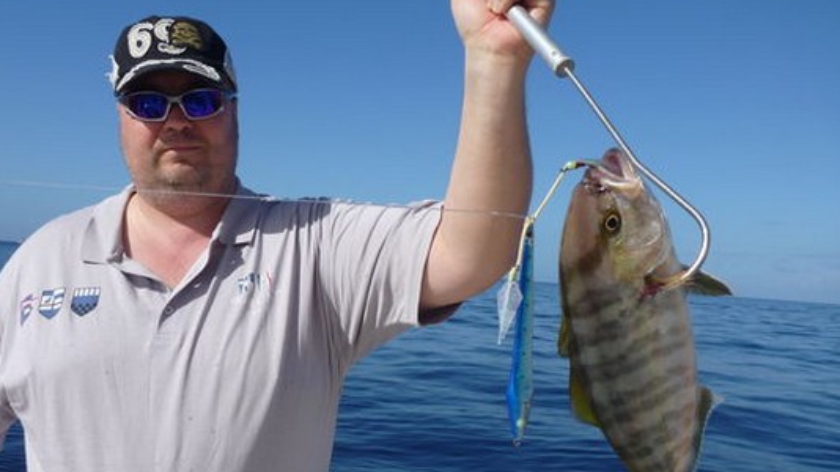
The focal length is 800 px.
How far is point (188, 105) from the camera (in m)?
1.088
